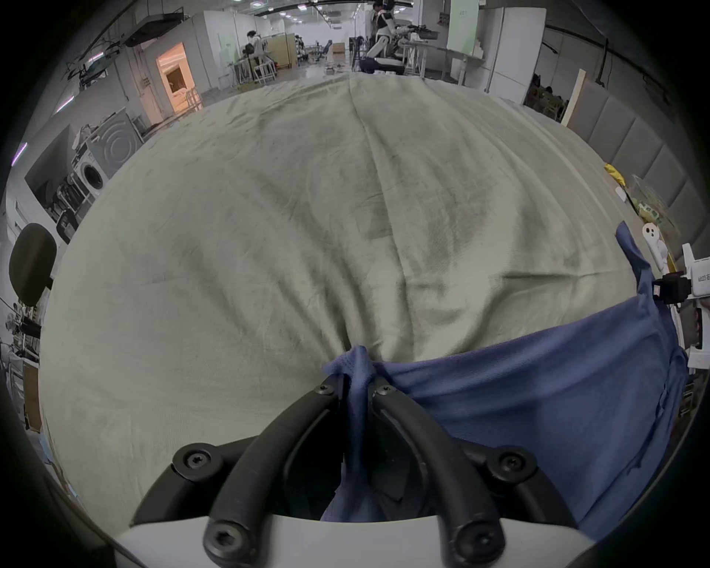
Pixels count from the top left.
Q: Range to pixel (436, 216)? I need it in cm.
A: About 14.4 cm from the camera.
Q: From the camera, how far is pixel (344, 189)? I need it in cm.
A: 15.6 cm from the camera.
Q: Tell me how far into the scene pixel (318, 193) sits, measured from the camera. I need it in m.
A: The camera is 0.155 m from pixel (318, 193).
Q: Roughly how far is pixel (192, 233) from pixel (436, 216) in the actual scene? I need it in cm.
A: roughly 20.4 cm
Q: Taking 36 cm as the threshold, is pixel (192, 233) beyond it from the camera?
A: No
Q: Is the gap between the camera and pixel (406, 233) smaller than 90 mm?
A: No
